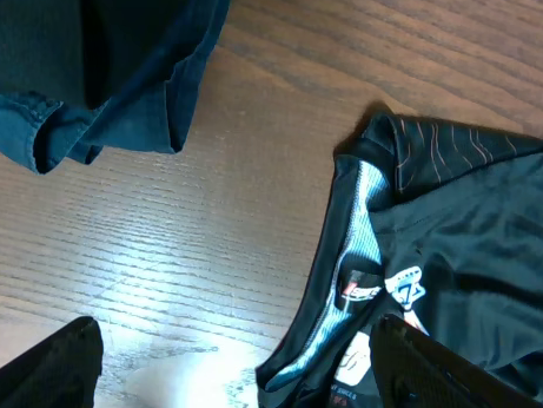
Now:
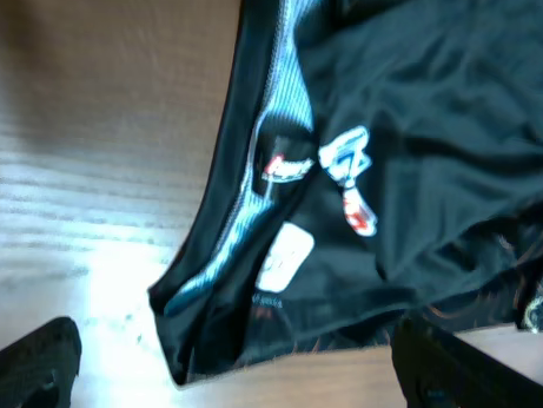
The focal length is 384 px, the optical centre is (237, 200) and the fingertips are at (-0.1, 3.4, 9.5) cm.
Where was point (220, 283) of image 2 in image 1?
[308, 372]
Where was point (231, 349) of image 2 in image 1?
out of view
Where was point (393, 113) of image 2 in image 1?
[445, 255]
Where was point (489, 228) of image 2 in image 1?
out of view
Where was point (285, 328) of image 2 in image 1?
out of view
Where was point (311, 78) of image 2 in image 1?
[378, 232]
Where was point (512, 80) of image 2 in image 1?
out of view
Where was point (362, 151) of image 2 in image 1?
[417, 283]
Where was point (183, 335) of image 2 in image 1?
out of view
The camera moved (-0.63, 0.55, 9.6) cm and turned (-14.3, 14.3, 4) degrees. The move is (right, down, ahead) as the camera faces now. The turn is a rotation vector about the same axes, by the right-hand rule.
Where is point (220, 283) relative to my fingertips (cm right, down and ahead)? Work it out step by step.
In image 1: (308, 372)
Lens distortion: small
Without the rotation = (308, 372) rotated by (14.3, -14.3, -4) degrees = (217, 263)
Shift in y = 263 - 283 = -20 px
Pixels from centre = 263 - 200 = 63 px
Depth = (focal length * move down - pixels from centre * move ahead) / shift = (384 * 0.55 - 63 * 9.6) / (-20) = (211.2 - 604.8) / (-20) = -393.6 / (-20) = 19.7 cm
Right of the camera = (x - centre x) * depth / focal length = (220 - 237) * 19.7 / 384 = -0.9 cm
Down from the camera = (y - centre y) * depth / focal length = (283 - 200) * 19.7 / 384 = 4.3 cm
From the fingertips = (right, down, depth) - fingertips = (-0.9, 4.3, 19.7) - (-0.1, 3.4, 9.5) = (-0.8, 0.9, 10.2) cm
If I closed now, would that point be between the fingertips? no
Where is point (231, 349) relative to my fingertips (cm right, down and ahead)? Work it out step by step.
In image 1: out of view, so can't triangulate
Depth by eye: about 20.6 cm
Right of the camera = (x - centre x) * depth / focal length = (231 - 237) * 20.6 / 384 = -0.3 cm
Down from the camera = (y - centre y) * depth / focal length = (349 - 200) * 20.6 / 384 = 8.0 cm
From the fingertips = (right, down, depth) - fingertips = (-0.3, 8.0, 20.6) - (-0.1, 3.4, 9.5) = (-0.2, 4.6, 11.1) cm
If I closed now, would that point be between the fingertips? no
